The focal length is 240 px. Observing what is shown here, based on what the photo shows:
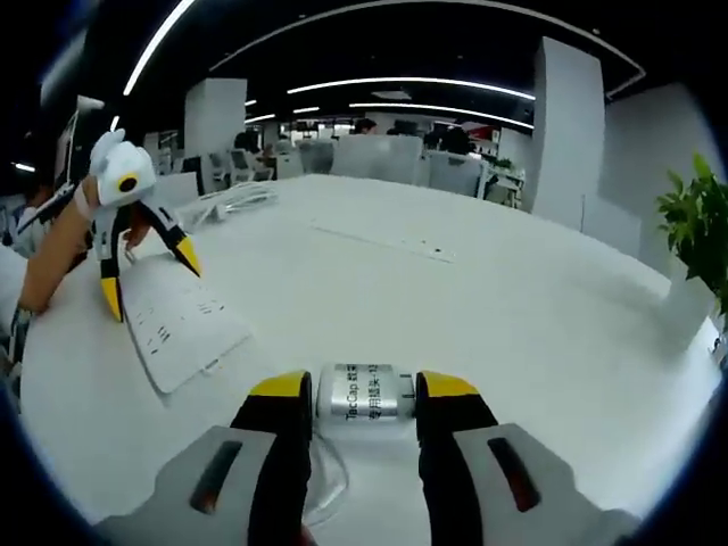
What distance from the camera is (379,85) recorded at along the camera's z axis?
152.10 inches

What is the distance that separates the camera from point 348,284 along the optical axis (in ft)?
0.823

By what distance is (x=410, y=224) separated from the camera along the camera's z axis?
1.412 ft

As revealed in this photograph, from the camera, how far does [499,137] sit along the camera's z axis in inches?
151.76

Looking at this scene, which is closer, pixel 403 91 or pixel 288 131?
pixel 403 91

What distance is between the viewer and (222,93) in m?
3.047

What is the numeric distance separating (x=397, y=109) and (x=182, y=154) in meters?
4.625

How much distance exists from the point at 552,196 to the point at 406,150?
5.952ft

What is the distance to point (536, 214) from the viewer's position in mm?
1895

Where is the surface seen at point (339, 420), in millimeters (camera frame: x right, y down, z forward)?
(-11, 67, 94)

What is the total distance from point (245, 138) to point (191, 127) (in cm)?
189.6

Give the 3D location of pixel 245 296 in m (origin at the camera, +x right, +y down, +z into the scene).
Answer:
(-0.120, 0.024, 0.223)

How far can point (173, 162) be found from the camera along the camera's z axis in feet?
11.618

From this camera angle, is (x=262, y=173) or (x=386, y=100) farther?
(x=386, y=100)

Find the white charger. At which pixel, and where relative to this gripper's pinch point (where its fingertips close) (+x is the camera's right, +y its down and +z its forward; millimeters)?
(366,393), offset (-10, 2, -24)

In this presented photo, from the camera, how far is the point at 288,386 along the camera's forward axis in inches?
3.59

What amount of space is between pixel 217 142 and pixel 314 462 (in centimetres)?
497.2
